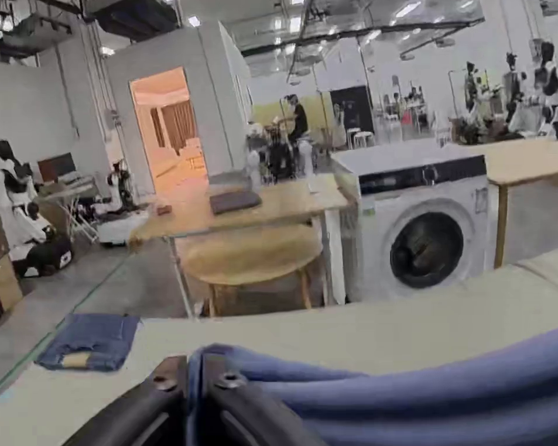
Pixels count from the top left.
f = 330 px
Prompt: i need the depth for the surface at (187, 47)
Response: 5.36 m

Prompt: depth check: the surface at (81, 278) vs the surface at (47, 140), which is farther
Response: The surface at (47, 140)

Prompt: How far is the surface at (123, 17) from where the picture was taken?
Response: 4.09 m

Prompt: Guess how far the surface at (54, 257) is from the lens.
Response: 2.85 m

